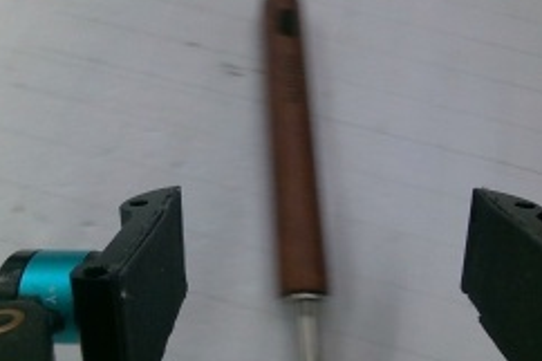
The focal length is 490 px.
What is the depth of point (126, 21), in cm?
20.7
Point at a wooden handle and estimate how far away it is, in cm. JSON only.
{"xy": [292, 149], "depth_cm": 17.2}
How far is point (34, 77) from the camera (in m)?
0.19
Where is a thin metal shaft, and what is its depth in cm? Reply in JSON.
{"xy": [305, 303], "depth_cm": 15.7}
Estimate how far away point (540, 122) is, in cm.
19.4
